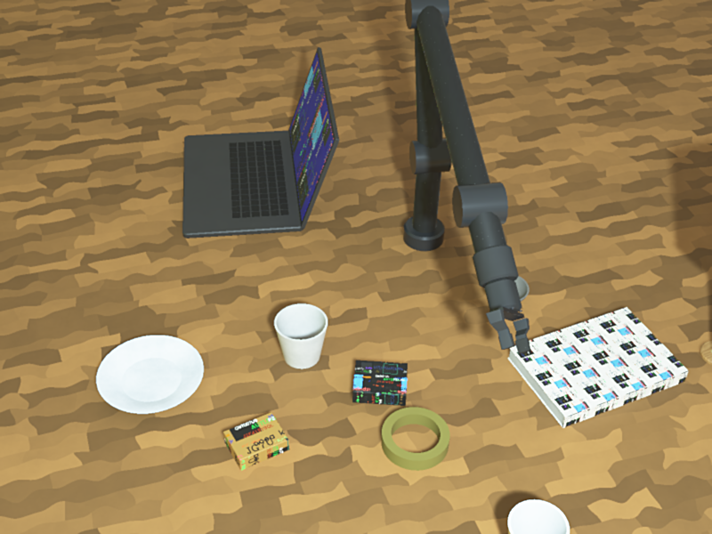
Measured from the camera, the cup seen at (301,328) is 1.64 metres away.
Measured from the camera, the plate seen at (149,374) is 1.59 metres away.
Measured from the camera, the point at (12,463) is 1.46 metres away.
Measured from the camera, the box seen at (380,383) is 1.56 metres away.
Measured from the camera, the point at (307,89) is 2.03 metres away.
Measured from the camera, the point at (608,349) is 1.63 metres away.
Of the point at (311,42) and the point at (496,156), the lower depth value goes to the point at (496,156).
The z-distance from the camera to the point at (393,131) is 2.16 metres.
